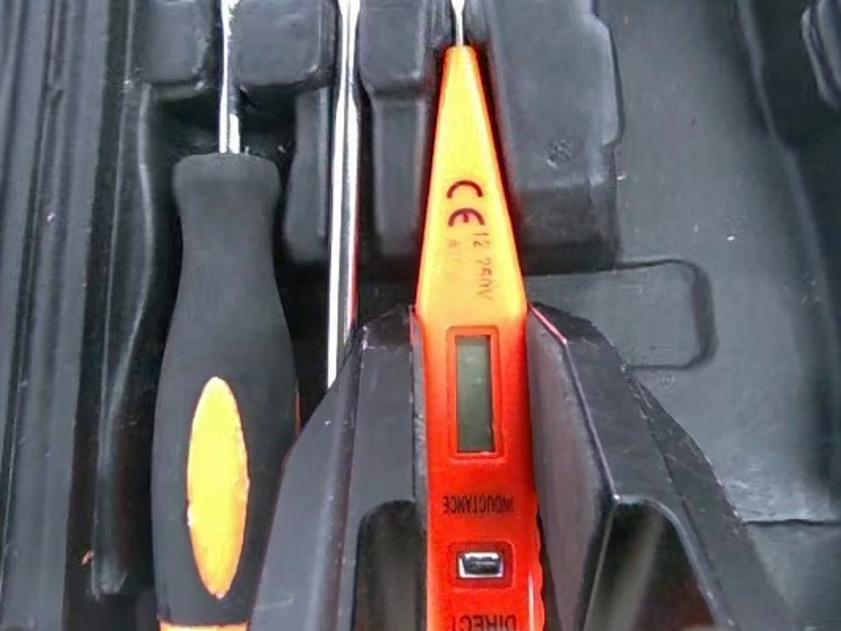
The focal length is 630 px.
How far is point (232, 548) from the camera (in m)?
0.090
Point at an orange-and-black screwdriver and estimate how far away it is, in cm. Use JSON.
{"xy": [223, 451], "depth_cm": 9.2}
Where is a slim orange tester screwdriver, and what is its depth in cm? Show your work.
Pixel: (472, 253)
Edges: (421, 347), (525, 342)
Size in pixels = √((525 − 421)² + (347 − 342)²) = 104 px
Physical size ≈ 1.5 cm
Depth = focal length × physical size ÷ size in pixels = 630 × 1.5 ÷ 104 = 9.1 cm
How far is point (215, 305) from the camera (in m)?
0.099
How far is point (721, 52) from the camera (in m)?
0.113
